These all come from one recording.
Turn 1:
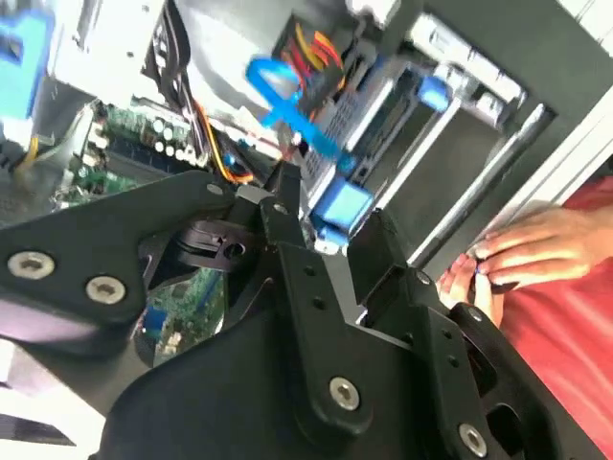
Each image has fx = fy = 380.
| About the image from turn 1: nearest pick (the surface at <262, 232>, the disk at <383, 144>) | surface at <262, 232> |
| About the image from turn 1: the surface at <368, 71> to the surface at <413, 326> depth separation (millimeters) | 144 |
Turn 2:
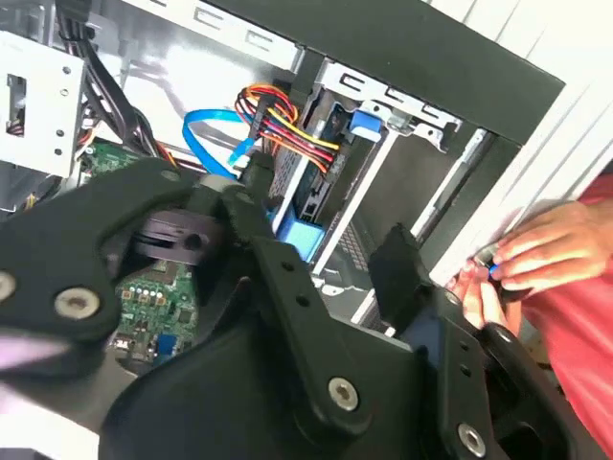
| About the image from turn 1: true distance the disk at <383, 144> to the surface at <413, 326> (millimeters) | 147 |
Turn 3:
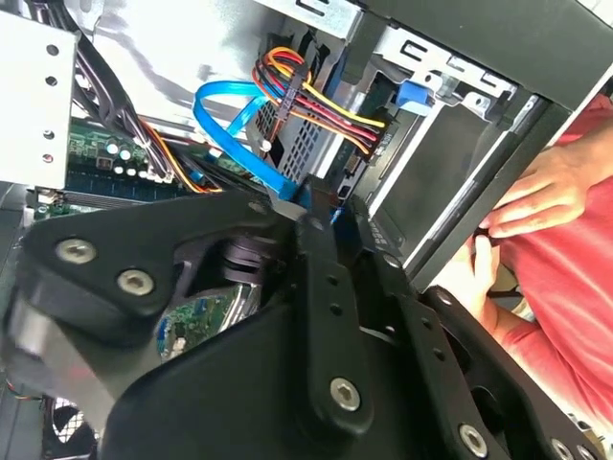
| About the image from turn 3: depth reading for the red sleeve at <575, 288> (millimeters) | 589 |
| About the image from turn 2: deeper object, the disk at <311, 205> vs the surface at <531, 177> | surface at <531, 177> |
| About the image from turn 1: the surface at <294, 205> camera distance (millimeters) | 124 |
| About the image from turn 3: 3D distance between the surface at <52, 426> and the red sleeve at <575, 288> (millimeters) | 698 |
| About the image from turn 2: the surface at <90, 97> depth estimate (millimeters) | 221 |
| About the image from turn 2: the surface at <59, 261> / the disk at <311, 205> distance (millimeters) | 180 |
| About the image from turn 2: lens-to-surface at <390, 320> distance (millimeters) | 121 |
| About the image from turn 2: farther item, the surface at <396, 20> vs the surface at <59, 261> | surface at <396, 20> |
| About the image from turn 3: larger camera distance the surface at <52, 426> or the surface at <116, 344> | surface at <52, 426> |
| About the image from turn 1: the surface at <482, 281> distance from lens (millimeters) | 466 |
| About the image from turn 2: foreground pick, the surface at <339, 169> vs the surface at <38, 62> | surface at <38, 62> |
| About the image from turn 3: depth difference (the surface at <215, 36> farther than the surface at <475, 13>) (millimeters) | 136 |
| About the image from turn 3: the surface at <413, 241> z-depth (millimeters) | 248 |
